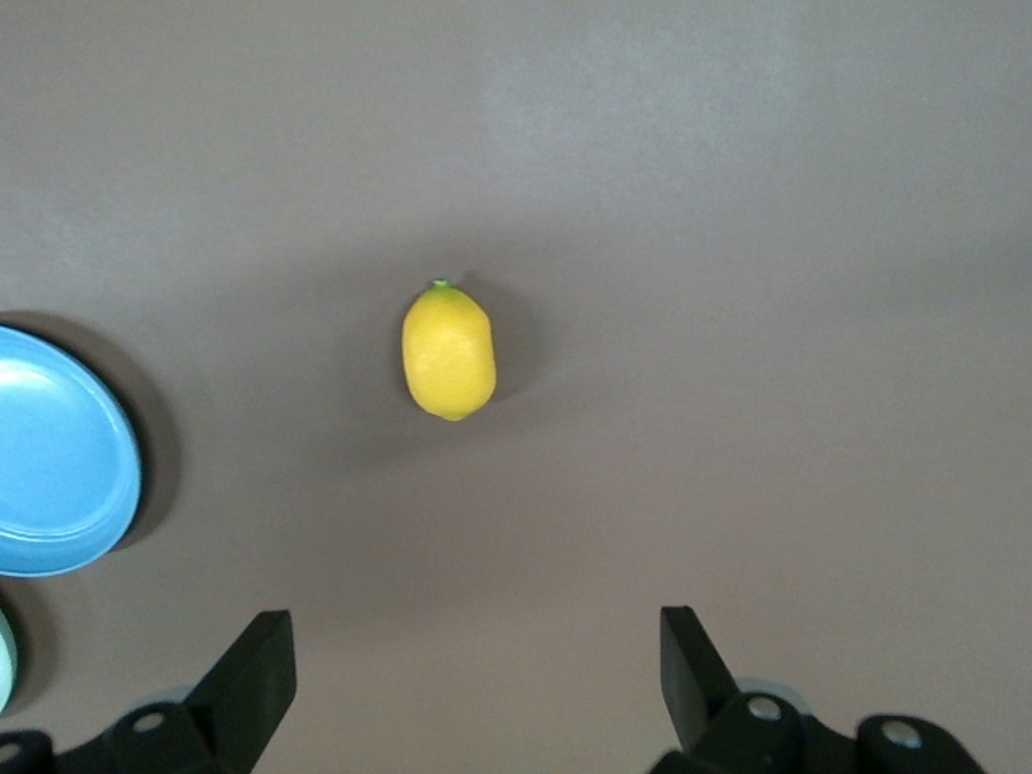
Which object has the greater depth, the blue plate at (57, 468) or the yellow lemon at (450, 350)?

blue plate

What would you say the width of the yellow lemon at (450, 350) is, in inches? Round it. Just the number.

2

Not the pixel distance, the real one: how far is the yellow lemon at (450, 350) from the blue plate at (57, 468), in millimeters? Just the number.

325

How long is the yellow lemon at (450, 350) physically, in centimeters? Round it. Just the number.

10

